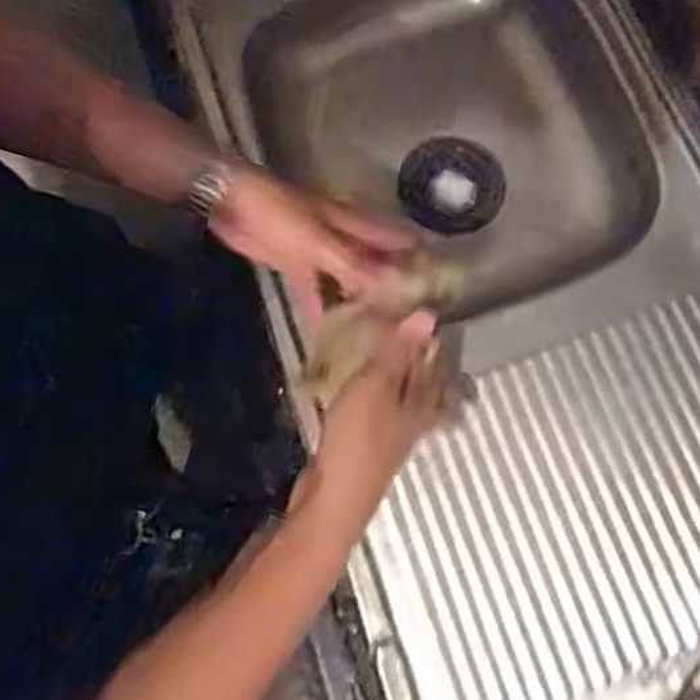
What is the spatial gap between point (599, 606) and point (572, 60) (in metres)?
0.503

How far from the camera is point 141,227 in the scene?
0.603 metres

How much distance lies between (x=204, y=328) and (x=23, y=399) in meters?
0.131

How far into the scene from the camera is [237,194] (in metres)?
0.574

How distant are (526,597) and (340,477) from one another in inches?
8.89

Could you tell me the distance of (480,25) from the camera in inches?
32.37

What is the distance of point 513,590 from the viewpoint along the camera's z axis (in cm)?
67.9

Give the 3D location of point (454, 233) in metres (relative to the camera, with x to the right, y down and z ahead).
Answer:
(0.110, -0.125, 0.857)

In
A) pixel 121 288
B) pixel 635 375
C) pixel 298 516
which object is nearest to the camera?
pixel 298 516

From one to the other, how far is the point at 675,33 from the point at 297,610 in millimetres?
610

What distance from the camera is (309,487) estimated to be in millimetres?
539

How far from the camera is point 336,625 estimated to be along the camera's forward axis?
67.8cm

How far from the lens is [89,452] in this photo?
2.038 ft

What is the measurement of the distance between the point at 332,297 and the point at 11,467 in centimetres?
25.1

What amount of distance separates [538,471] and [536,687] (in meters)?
0.151

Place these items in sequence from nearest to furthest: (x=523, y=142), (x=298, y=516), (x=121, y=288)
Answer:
(x=298, y=516) < (x=121, y=288) < (x=523, y=142)

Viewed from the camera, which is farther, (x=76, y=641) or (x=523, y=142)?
(x=523, y=142)

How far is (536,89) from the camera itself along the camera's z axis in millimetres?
823

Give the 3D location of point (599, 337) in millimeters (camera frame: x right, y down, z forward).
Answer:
(209, -14, 689)

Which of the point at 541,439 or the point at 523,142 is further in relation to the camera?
the point at 523,142

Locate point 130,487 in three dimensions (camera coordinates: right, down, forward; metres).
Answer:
(-0.154, 0.090, 0.630)

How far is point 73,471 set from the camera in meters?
0.614

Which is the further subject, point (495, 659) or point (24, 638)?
point (495, 659)
